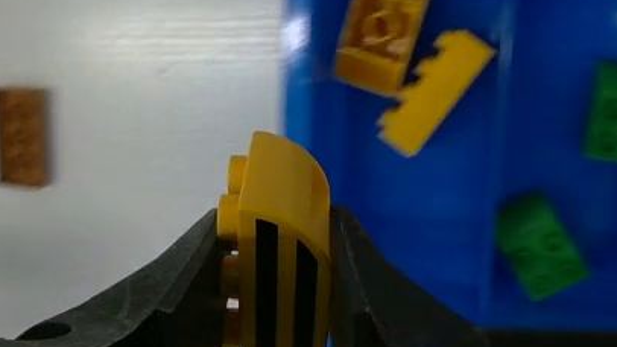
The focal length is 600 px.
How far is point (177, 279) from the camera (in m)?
0.097
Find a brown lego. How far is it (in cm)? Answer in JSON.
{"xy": [22, 148], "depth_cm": 37.7}
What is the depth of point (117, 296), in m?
0.090
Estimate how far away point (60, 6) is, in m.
0.360
